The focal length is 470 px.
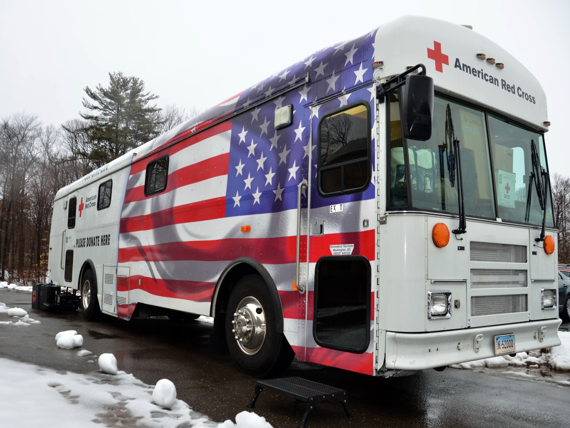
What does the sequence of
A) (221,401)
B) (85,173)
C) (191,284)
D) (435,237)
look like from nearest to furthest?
(435,237) < (221,401) < (191,284) < (85,173)

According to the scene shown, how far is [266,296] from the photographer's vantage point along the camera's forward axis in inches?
193

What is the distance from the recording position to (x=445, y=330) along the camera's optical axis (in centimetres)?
370

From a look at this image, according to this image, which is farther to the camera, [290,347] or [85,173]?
[85,173]

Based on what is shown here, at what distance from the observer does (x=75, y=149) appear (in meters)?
35.1

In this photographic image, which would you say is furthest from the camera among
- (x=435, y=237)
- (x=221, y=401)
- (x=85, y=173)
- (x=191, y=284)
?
(x=85, y=173)

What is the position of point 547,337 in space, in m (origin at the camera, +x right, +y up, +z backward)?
(2.57, -1.21, -4.59)

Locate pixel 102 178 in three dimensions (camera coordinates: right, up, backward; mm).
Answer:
(-3810, 744, -9773)

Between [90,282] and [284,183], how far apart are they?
21.4ft

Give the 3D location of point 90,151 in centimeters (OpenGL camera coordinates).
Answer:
(-1413, 451, -3406)

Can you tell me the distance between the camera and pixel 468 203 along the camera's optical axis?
4067mm

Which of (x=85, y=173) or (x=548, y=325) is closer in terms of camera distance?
(x=548, y=325)

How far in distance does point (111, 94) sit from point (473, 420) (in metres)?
35.7

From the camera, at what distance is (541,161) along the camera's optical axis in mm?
4929

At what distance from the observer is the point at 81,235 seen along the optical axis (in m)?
10.5

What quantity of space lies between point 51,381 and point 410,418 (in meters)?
3.47

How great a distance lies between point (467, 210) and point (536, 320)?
1.43 metres

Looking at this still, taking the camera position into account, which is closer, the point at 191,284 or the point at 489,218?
the point at 489,218

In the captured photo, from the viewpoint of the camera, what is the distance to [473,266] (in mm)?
3931

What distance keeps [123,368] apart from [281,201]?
2.86 metres

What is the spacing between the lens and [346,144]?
4.19 metres

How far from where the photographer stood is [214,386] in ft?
16.0

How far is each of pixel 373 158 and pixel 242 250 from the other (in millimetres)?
2049
